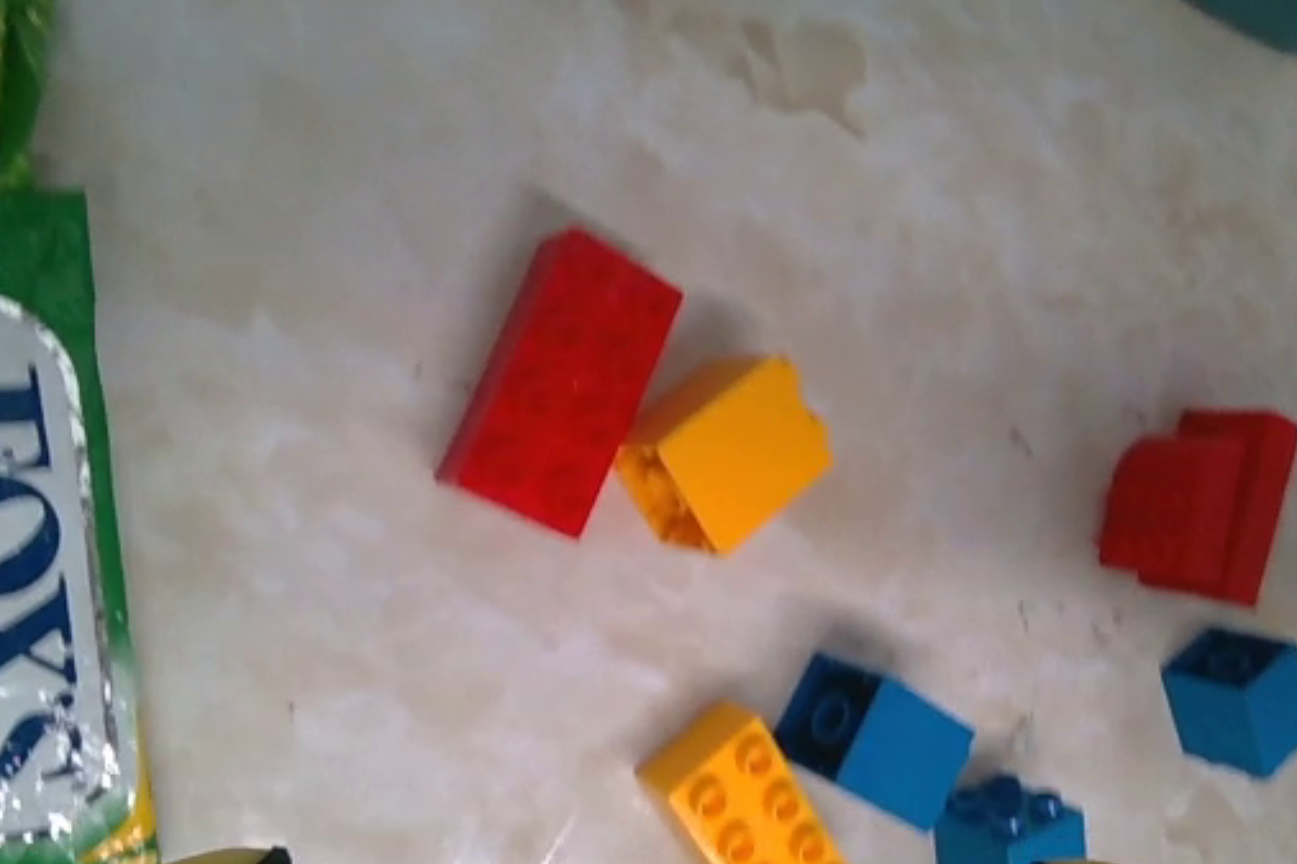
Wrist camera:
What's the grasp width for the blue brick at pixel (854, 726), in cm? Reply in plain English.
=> It's about 3.0 centimetres across.
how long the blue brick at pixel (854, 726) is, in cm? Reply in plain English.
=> Maybe 4.9 centimetres.
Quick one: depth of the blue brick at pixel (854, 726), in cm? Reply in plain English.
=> About 26.5 centimetres.
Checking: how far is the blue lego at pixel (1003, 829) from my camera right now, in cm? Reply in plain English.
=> The depth is 29.3 centimetres.
